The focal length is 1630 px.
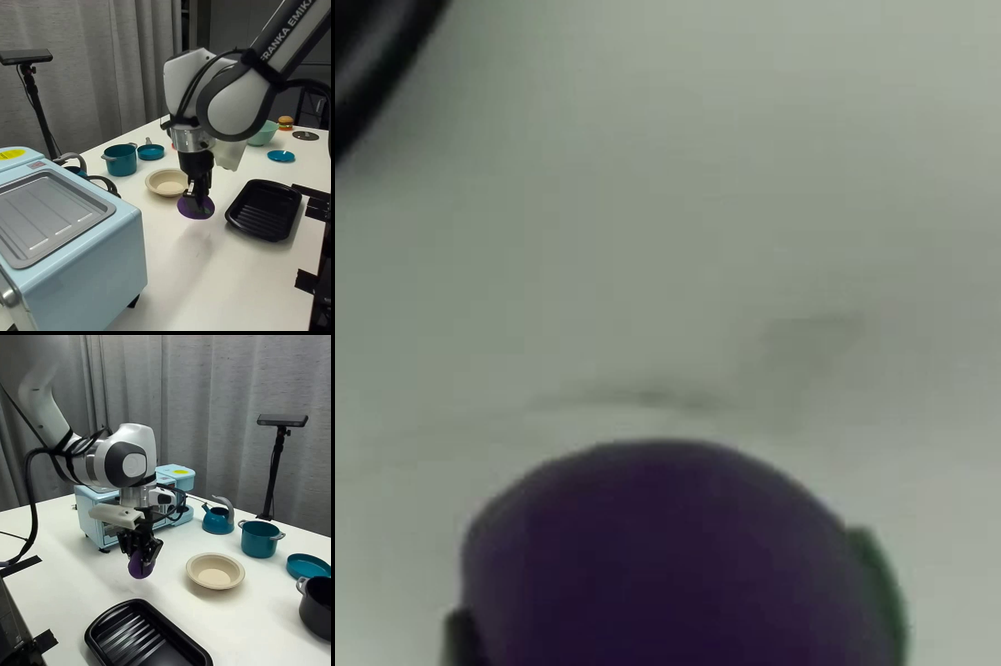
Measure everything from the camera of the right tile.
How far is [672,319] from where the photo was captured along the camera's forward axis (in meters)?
0.23

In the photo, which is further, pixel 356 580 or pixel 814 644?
pixel 356 580

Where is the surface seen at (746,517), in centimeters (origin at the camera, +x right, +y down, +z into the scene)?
(0.7, 1.9, 16.8)

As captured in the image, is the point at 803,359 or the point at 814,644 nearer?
the point at 814,644

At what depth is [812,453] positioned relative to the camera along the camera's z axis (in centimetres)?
23.4

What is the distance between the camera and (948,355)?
9.23 inches

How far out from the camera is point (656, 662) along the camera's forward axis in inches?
5.82

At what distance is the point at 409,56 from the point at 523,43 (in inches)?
0.86

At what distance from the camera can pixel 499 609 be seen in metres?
0.16

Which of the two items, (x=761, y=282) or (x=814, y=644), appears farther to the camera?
(x=761, y=282)

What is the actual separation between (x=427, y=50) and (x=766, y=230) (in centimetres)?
5.1

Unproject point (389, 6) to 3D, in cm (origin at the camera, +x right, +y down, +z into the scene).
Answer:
(-3.3, -3.9, 19.9)

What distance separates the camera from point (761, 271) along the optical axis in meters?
0.23

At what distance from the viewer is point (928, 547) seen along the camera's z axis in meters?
0.24

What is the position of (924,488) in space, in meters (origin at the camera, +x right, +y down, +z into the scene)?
(0.034, 0.022, 0.237)

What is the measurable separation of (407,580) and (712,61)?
8.1 cm

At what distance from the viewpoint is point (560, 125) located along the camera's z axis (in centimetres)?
22.2

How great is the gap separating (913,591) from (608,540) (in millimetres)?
87

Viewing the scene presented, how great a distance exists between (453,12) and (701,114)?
1.38 inches

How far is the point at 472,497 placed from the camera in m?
0.23

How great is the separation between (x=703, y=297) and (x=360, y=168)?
0.05 meters
